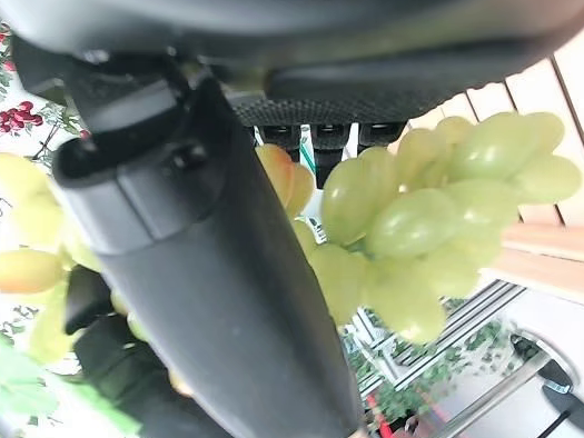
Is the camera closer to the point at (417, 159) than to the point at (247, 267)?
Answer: nope
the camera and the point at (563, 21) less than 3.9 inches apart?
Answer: yep
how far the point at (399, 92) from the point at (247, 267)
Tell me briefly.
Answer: Approximately 1.8 inches.
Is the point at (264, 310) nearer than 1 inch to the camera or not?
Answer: nope
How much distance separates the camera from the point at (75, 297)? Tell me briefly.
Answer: Depth: 5.3 inches.
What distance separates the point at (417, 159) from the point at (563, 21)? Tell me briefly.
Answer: 3.2 inches or so.
